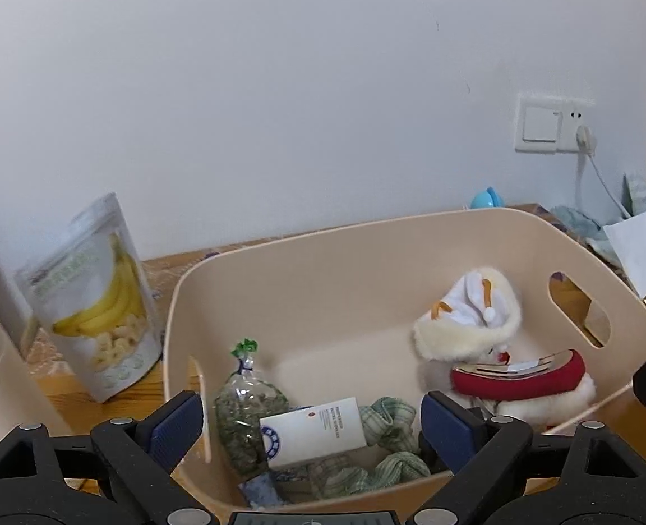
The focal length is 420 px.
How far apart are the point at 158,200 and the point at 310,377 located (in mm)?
311

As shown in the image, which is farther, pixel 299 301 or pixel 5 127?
pixel 5 127

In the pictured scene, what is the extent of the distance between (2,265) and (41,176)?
0.161 meters

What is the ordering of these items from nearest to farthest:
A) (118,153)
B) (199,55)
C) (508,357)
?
(508,357) < (199,55) < (118,153)

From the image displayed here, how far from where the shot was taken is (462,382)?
293 mm

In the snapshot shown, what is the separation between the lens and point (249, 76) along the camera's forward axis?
45.2 cm

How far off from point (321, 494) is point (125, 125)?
17.51 inches

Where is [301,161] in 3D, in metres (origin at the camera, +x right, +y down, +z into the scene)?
(-0.027, -0.128, 0.522)

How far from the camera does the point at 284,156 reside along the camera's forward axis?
0.514 meters

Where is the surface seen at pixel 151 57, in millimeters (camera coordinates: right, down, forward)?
(-194, -239, 411)

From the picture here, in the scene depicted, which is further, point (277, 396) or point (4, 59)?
point (4, 59)

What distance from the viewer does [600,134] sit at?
1.939 feet

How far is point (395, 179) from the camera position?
56.2 centimetres

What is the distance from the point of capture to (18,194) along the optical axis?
44.3 cm

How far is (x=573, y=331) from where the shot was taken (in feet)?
0.965

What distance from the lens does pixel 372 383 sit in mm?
337

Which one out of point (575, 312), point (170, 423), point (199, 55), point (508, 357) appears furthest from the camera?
point (199, 55)

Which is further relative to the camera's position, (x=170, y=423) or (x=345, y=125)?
(x=345, y=125)

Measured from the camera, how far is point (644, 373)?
0.124m

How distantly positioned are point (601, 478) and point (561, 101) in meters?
0.648

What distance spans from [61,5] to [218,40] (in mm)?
201

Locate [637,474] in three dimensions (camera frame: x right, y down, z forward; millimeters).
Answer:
(67, 42, 60)

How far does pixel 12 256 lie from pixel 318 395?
48.4 cm
